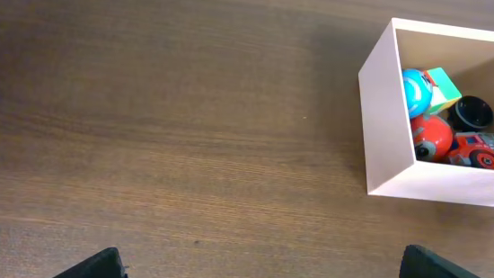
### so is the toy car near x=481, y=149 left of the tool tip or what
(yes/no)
No

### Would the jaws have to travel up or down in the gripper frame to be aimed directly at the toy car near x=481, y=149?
Down

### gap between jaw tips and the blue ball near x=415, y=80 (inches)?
Approx. 12.5 in

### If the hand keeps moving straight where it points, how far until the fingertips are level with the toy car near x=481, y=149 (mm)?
Approx. 234 mm

